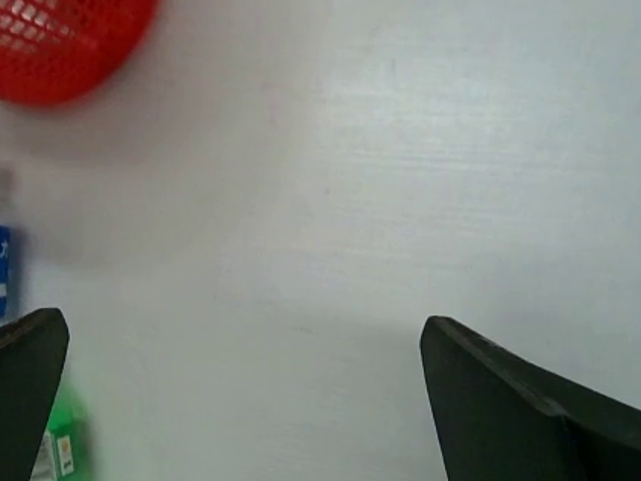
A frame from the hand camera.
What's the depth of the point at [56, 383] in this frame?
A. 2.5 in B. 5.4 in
B
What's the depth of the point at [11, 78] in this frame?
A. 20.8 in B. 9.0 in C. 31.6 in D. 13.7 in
D
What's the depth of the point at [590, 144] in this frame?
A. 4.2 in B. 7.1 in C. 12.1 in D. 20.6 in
C
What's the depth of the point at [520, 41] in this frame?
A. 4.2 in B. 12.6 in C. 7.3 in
B
